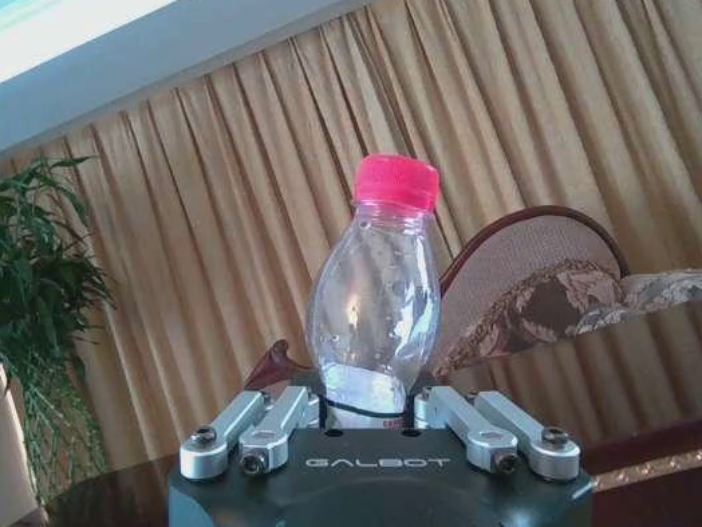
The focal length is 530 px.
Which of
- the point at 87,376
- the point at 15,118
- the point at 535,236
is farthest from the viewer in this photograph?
the point at 87,376

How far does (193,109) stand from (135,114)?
34.1 cm

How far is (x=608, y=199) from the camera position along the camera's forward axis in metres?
2.51

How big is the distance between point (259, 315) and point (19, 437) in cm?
154.0

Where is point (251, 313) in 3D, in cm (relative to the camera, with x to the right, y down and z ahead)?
(-52.9, 26.2, 276.5)

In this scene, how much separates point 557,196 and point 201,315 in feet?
6.28

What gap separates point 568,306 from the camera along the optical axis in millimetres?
1705

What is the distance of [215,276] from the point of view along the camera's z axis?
2.79 m

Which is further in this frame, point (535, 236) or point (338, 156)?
point (338, 156)

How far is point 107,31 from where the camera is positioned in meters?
2.00

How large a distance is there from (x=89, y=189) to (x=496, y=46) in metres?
2.30

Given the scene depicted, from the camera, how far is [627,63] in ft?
8.13

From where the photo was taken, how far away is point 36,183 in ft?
7.75

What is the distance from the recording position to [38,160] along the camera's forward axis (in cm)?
291.3

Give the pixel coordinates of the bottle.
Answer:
(375,299)

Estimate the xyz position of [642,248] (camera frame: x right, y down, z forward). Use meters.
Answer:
(1.358, -0.069, 2.477)

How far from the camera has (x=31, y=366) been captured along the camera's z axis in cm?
215.5

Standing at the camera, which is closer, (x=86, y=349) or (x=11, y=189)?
(x=11, y=189)
